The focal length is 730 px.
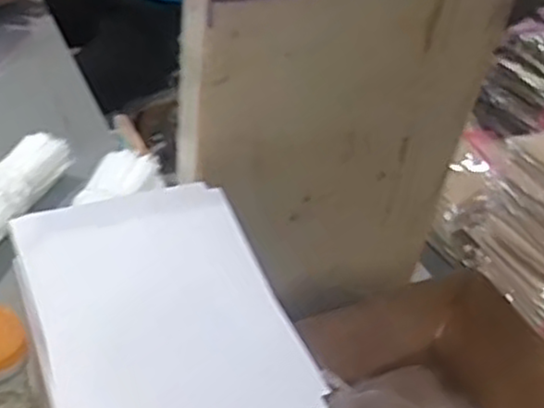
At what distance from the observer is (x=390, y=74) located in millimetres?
830

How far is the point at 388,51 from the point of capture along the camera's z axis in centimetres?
80.9

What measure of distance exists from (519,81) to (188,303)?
147.9 cm

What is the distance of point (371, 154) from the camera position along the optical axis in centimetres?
88.4

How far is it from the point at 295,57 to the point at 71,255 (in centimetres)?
29.9

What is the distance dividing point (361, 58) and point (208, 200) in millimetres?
229

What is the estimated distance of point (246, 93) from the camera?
0.75 metres

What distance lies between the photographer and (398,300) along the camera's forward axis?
1060 millimetres

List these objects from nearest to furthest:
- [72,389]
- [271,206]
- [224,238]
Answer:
[72,389] < [224,238] < [271,206]

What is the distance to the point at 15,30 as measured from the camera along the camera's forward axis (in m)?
1.25

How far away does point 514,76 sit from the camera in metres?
1.90

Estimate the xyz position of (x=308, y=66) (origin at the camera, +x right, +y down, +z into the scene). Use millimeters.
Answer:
(35, -138, 762)

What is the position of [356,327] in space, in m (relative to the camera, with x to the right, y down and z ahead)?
(0.119, 0.178, 1.054)

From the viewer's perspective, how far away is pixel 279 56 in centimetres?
74.2

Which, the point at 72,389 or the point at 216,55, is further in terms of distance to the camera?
the point at 216,55

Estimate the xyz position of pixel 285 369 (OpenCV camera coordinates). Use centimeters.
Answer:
(1.0, 13.3, 58.5)

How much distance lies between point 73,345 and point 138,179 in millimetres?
347

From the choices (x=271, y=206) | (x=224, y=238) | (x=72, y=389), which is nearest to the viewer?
(x=72, y=389)

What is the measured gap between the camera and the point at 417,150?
0.93m

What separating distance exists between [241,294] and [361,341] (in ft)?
1.52

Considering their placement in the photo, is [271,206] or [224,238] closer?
[224,238]

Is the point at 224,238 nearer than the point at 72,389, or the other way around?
the point at 72,389

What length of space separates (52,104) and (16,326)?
535 mm
